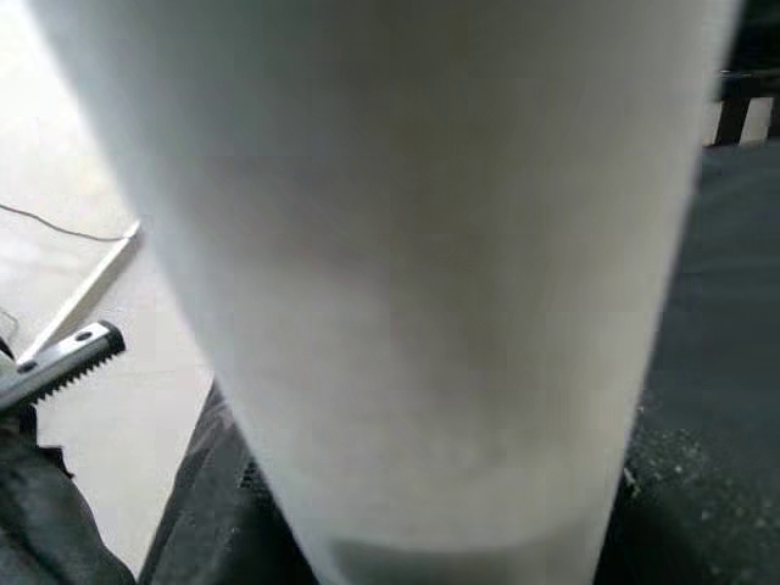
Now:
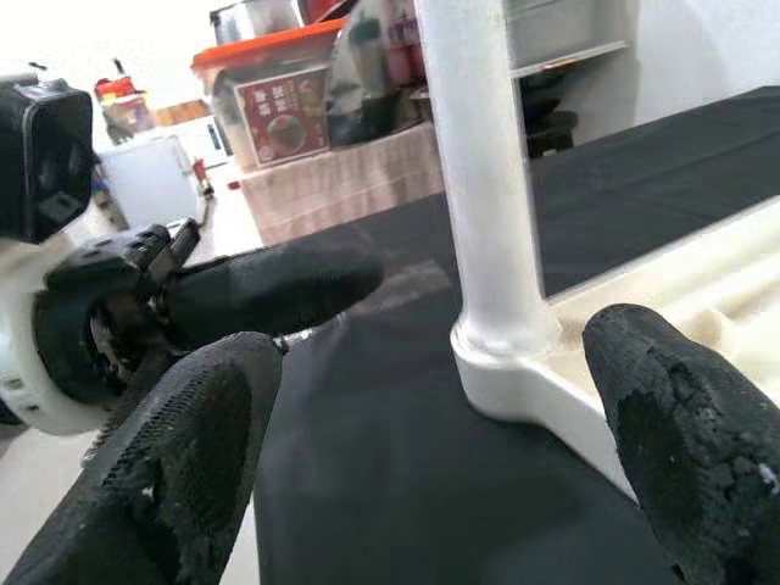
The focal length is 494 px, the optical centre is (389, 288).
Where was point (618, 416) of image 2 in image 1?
on the gripper
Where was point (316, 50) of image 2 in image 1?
out of view
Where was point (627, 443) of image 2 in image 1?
on the gripper
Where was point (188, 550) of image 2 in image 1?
on the gripper
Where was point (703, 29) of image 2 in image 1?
out of view
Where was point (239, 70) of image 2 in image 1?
out of view
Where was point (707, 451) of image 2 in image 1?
on the gripper
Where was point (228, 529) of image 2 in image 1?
on the gripper
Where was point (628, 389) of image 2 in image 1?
on the gripper
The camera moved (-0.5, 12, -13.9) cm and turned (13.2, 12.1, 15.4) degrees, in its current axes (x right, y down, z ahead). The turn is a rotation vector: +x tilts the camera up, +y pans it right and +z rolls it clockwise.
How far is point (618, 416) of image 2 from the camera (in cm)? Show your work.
In image 1: it moves with the camera, so can't triangulate
Estimated depth ≈ 8.5 cm
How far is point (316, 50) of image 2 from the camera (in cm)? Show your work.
In image 1: out of view, so can't triangulate
Estimated depth ≈ 105.3 cm
